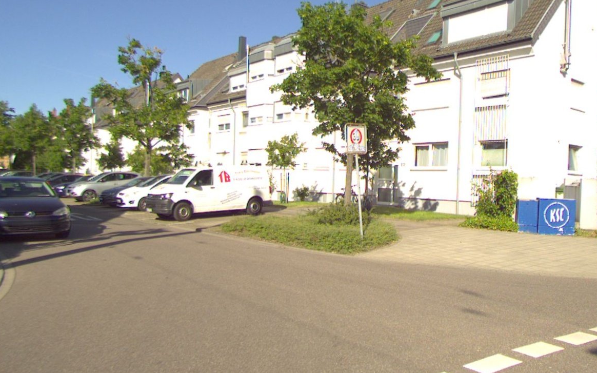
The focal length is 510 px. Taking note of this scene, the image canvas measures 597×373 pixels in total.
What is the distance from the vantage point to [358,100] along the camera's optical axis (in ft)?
46.2

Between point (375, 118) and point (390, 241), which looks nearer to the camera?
point (390, 241)

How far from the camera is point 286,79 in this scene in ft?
51.4

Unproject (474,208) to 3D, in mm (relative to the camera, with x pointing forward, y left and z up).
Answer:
(21281, -7597, -895)

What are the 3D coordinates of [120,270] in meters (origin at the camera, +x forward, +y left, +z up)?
(8.55, 2.84, -1.30)

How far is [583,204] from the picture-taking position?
49.8 ft

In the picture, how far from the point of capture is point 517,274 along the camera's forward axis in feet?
28.7

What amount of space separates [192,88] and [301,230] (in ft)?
114

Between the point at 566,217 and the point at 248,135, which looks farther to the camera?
the point at 248,135

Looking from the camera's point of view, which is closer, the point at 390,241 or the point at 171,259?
the point at 171,259

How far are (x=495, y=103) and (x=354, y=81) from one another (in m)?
9.60

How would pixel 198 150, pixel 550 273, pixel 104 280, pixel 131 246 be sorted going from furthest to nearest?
pixel 198 150
pixel 131 246
pixel 550 273
pixel 104 280

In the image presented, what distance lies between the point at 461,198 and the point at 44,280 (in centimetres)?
1765

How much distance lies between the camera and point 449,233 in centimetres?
1411

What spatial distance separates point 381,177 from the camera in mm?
26786

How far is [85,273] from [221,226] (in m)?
7.28

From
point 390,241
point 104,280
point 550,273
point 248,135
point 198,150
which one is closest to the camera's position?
point 104,280

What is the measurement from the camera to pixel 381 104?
14405mm

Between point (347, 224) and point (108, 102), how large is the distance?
837 inches

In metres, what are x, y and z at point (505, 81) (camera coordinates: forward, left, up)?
(20.18, -8.53, 4.17)

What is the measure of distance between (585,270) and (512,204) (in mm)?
6332

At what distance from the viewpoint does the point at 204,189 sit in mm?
19374

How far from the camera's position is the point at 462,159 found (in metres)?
21.7
